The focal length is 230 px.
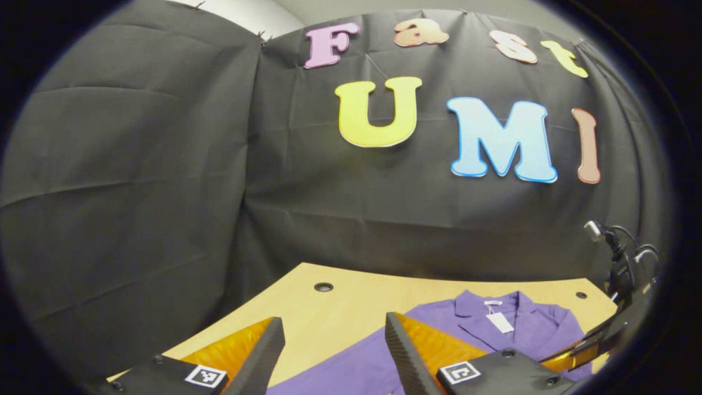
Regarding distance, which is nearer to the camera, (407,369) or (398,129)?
(407,369)

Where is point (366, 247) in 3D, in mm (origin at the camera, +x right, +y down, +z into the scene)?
(61, 218, 853)

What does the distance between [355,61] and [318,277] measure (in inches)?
42.26

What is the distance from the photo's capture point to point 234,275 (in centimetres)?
98.2

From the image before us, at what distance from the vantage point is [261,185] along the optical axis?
3.337ft

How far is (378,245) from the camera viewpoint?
32.94 inches

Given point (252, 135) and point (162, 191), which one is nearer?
point (162, 191)

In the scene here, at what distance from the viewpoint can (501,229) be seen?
2.236 feet

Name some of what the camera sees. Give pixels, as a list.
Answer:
- jacket (516, 338)

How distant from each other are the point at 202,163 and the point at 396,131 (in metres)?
0.826

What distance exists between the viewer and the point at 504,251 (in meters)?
0.677

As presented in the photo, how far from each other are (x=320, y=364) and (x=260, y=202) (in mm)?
872

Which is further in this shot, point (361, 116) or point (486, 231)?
point (361, 116)

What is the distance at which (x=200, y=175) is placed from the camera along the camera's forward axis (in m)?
0.820

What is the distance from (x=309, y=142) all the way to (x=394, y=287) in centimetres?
72.7

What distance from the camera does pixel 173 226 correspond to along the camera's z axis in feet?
2.312

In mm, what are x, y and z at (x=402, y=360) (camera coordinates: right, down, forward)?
(30, 96, 88)

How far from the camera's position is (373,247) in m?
0.843
